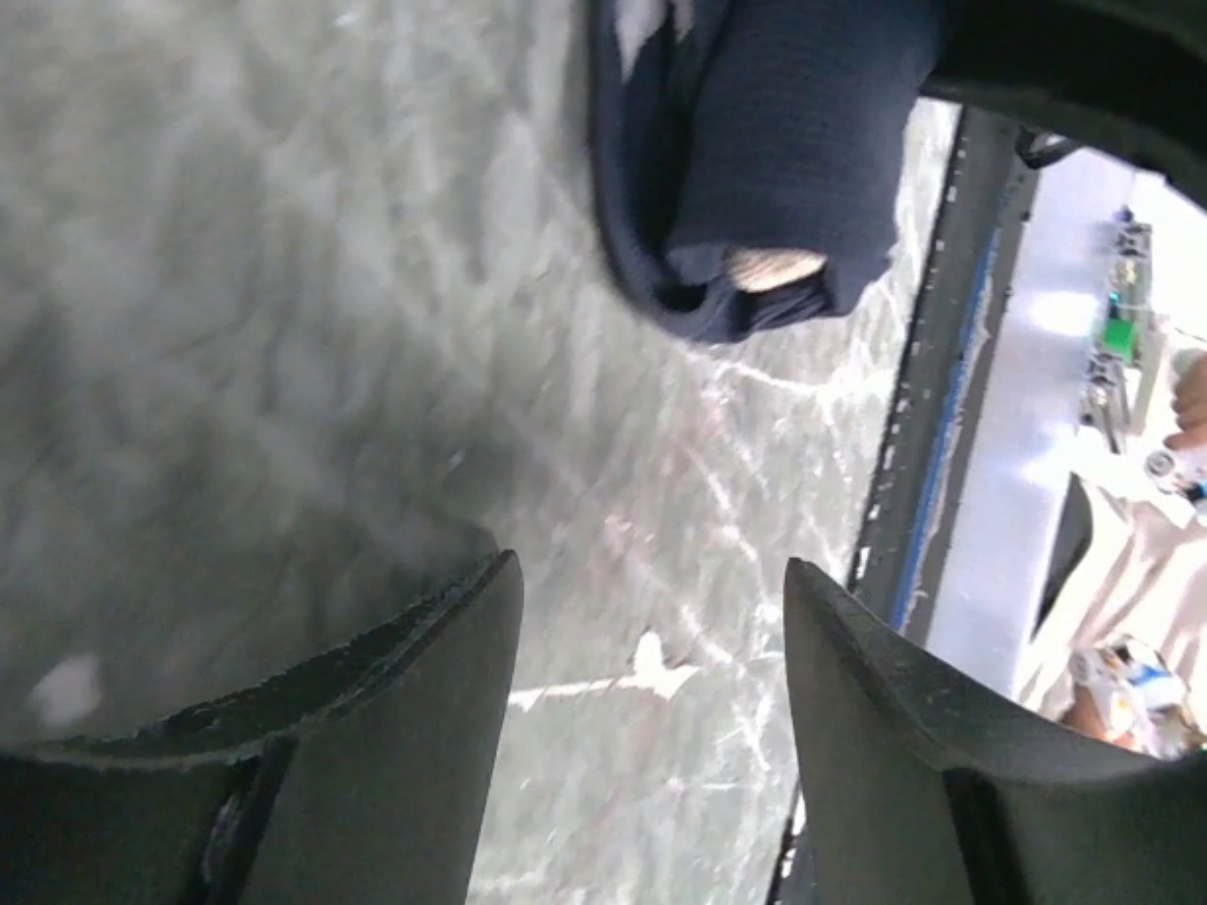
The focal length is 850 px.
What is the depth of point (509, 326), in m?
0.142
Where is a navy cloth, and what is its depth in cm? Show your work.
Pixel: (750, 118)
Endpoints: (595, 171), (899, 171)
Apparent span = 899 - 595 = 304 px
Physical span: about 5.3 cm
Depth = focal length * physical span / apparent span = 850 * 5.3 / 304 = 14.8 cm
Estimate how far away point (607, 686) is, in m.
0.190
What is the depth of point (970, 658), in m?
0.536
